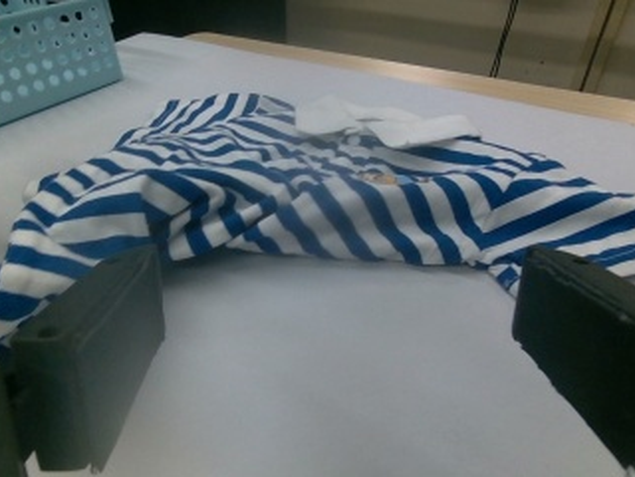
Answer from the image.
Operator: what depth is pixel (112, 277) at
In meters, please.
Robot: Maybe 0.079 m.
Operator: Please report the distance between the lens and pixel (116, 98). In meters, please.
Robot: 0.413 m, roughly.
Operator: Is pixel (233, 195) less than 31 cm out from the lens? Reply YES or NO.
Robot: YES
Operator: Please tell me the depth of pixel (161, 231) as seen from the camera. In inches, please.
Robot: Roughly 7.9 in from the viewpoint.
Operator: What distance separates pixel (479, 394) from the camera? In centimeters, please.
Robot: It's roughly 16.1 cm from the lens.
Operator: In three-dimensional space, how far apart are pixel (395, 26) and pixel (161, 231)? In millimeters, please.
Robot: Just about 1445 mm.
